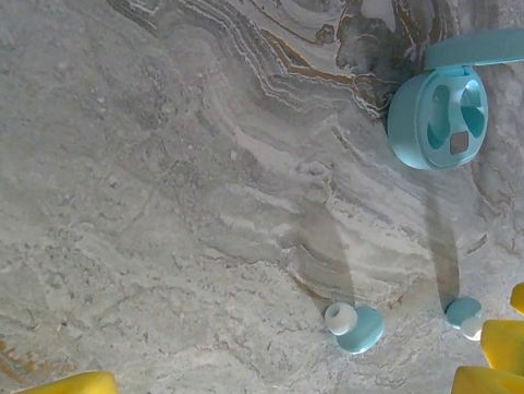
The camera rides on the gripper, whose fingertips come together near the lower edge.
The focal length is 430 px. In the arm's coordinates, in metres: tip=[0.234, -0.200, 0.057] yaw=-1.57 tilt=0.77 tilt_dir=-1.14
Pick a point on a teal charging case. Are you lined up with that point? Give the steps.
Teal charging case: at (440, 117)
Going straight down, the gripper lands at: (180, 332)
Offset right in the picture ≈ 0.109 m
Offset up in the picture ≈ 0.069 m
Picture right, in the arm's axes = (cos(yaw), sin(yaw)) = (cos(-1.57), sin(-1.57)) = (0.001, -1.000)
Picture up, in the arm's axes = (-sin(yaw), cos(yaw)) = (1.000, 0.001)
Move = offset right × picture right + offset up × picture up = 0.109 × (0.001, -1.000) + 0.069 × (1.000, 0.001) = (0.069, -0.109) m
New position = tip + move = (0.234, -0.200) + (0.069, -0.109) = (0.303, -0.309) m
Length of the move = √(0.069² + (-0.109)²) = 0.129 m
Lined up (within 0.02 m)? 0.129 ≥ 0.02, so no
